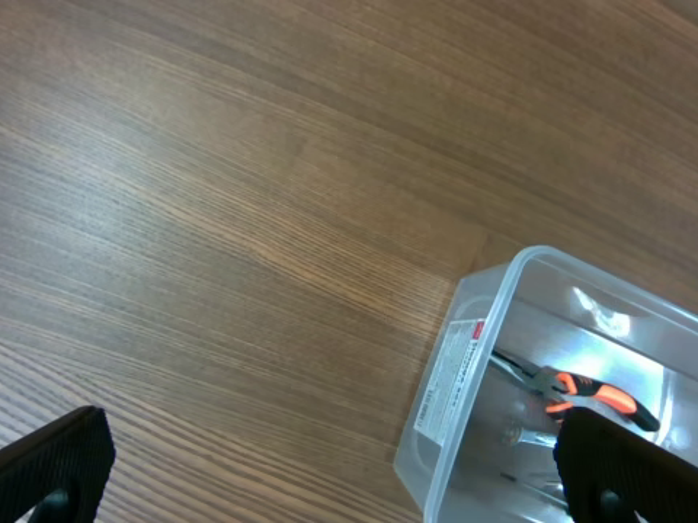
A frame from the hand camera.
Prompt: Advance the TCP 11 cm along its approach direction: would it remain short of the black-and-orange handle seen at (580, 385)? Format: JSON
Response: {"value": true}

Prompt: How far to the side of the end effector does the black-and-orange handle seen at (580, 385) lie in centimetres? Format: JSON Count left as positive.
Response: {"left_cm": -19.0}

